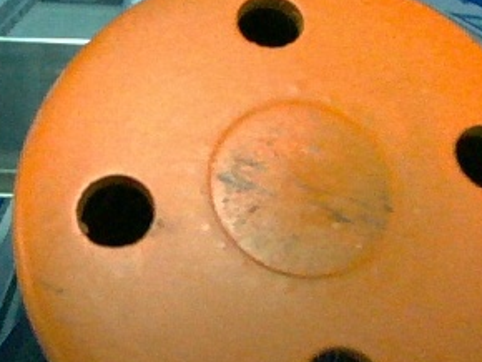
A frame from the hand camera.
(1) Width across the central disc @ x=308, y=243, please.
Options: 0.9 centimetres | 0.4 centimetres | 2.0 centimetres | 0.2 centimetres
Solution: 2.0 centimetres
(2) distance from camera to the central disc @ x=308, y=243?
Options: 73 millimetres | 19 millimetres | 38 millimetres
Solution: 73 millimetres
